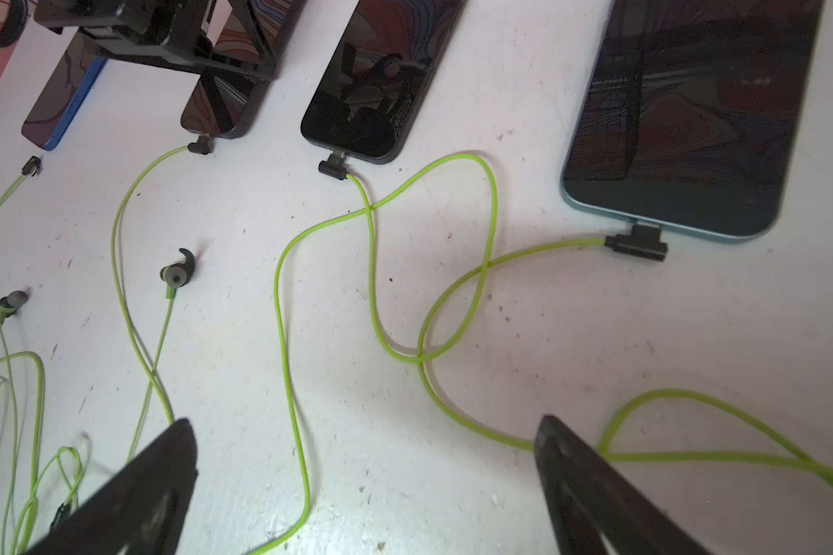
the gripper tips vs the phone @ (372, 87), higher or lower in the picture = lower
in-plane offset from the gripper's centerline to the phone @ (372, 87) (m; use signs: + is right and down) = (0.001, -0.063)
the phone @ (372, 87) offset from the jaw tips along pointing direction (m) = 0.173
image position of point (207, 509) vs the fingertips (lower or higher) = lower
